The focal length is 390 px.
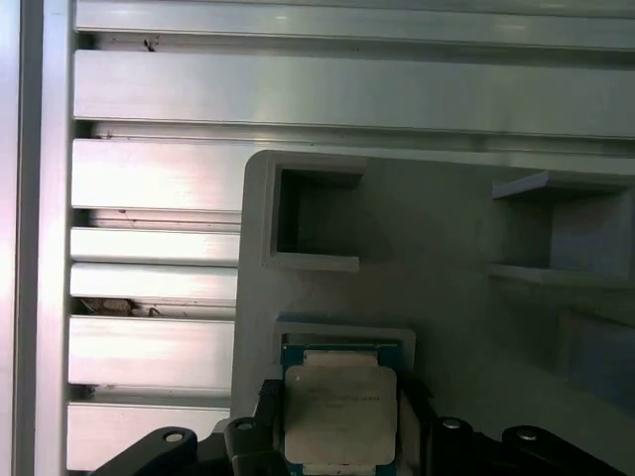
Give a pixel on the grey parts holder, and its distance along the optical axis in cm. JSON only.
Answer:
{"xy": [446, 249], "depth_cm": 16.8}

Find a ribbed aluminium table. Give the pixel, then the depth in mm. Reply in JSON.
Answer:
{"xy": [150, 288], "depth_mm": 176}

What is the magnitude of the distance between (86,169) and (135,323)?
0.238ft

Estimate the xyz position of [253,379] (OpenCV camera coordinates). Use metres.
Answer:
(-0.027, 0.058, 0.169)

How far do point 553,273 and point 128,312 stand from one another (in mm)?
176

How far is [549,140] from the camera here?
17.5cm

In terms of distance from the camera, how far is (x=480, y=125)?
17.4cm

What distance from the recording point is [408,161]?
168 millimetres

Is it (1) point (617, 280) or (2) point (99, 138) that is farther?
(2) point (99, 138)

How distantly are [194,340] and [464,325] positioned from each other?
4.68 inches

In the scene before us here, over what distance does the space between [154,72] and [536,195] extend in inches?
6.66

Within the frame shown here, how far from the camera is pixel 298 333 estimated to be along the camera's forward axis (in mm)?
157

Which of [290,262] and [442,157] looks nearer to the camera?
[290,262]

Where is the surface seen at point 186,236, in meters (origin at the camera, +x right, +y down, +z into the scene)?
(-0.058, -0.003, 0.175)

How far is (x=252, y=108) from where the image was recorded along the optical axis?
0.571 ft

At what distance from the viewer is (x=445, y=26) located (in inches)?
6.83

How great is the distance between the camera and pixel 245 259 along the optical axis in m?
0.169

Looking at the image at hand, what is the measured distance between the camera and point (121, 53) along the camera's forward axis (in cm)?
17.3

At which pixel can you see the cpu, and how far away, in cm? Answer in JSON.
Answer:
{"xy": [339, 407], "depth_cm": 14.8}

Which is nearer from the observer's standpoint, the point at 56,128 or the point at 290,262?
the point at 290,262
